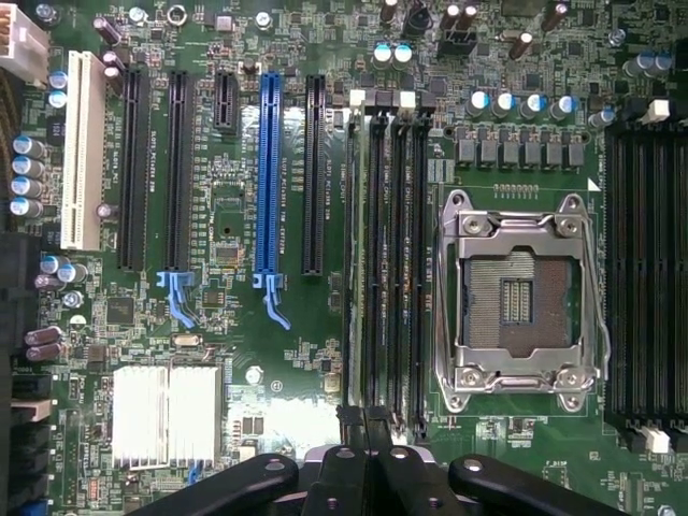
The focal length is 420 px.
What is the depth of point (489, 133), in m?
0.202
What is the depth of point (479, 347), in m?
0.195
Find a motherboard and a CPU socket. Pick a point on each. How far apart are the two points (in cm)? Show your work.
Motherboard: at (287, 210), depth ≈ 19.7 cm
CPU socket: at (519, 323), depth ≈ 19.7 cm
Gap in the image plane ≈ 12.0 cm
Depth gap = 19.7 - 19.7 = 0.0 cm
Straight-line distance = √(gap in the image plane² + depth gap²) = √(12.0² + 0.0²) = 12.0 cm
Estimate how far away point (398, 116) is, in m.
0.189
